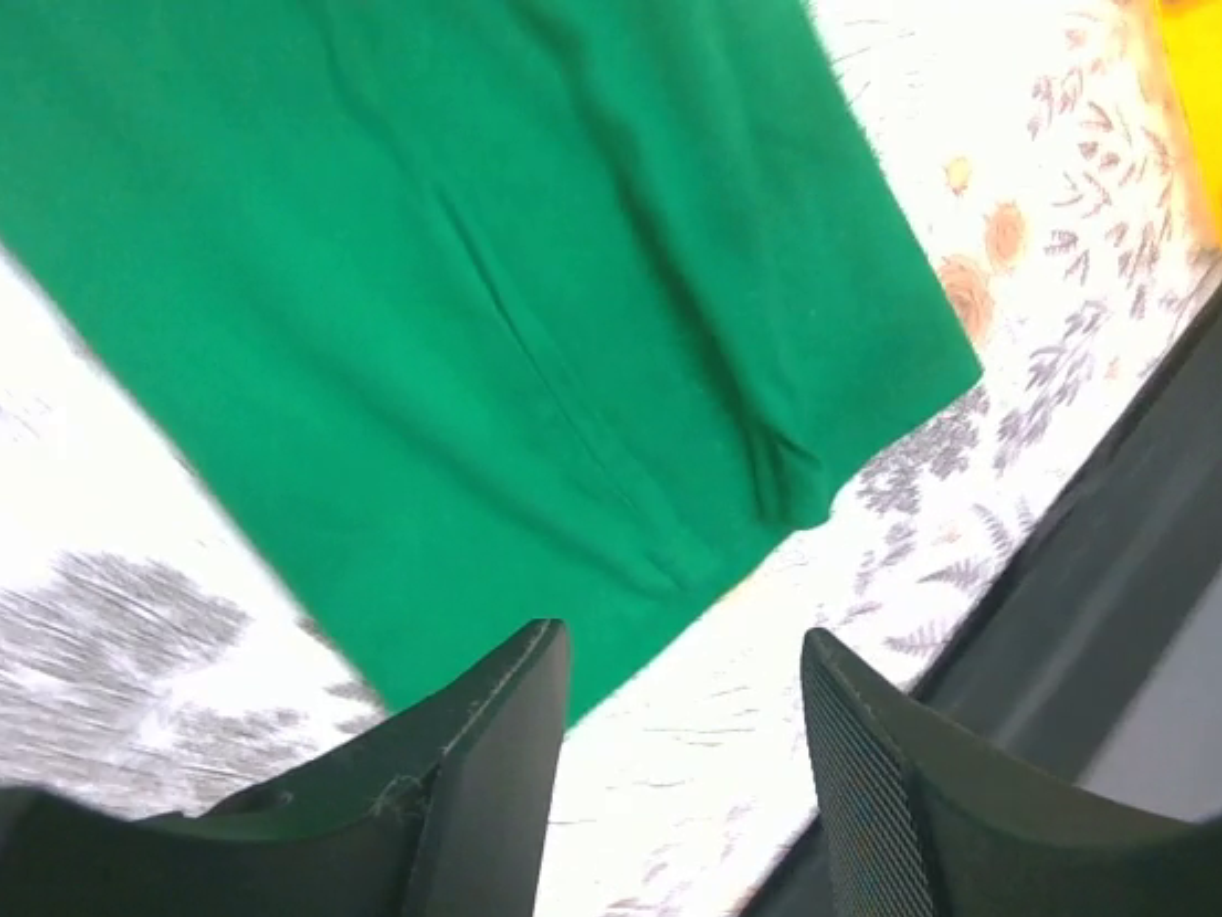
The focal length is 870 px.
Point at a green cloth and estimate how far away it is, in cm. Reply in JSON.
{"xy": [522, 308], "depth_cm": 25.3}
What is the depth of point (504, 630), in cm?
27.0
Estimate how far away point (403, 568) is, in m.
0.251
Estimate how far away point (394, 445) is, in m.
0.243
